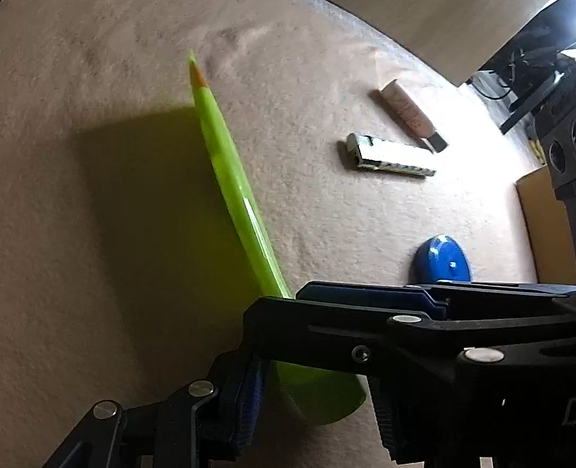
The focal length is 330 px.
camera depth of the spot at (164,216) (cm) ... 13.1
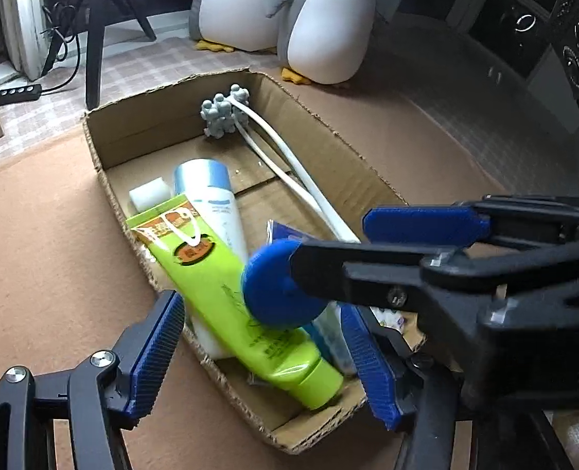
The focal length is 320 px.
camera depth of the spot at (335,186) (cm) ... 26.6
